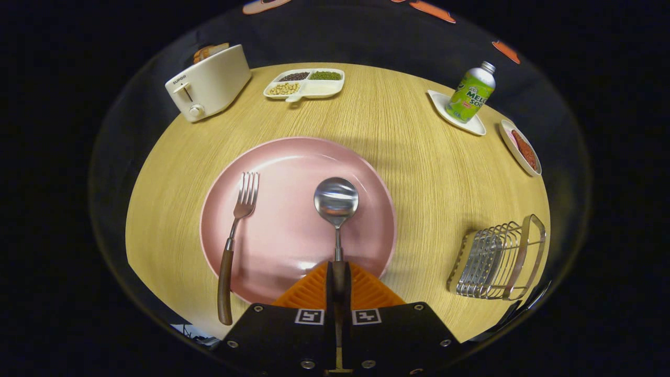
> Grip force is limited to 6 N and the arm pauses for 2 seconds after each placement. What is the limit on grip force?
6 N
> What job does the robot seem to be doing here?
Setting or clearing a table
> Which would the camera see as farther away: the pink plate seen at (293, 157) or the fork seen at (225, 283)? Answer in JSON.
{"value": "pink plate"}
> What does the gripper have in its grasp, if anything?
It is holding a spoon by its dark handle.
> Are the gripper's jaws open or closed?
Closed on an object
